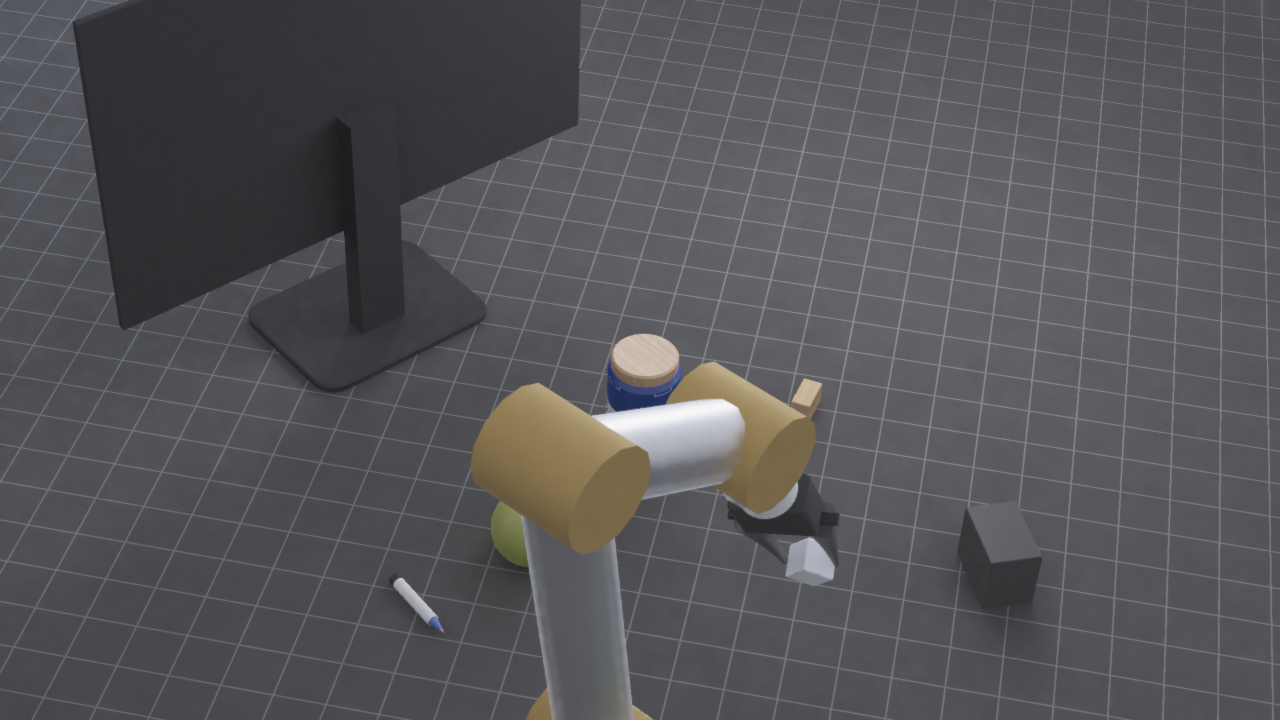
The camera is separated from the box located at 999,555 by 2.11 meters.
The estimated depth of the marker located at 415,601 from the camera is 2.11 meters.
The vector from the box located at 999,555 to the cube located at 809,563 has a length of 0.22 meters.
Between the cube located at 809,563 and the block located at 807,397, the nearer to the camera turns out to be the cube.
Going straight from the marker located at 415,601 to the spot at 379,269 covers 0.41 meters.
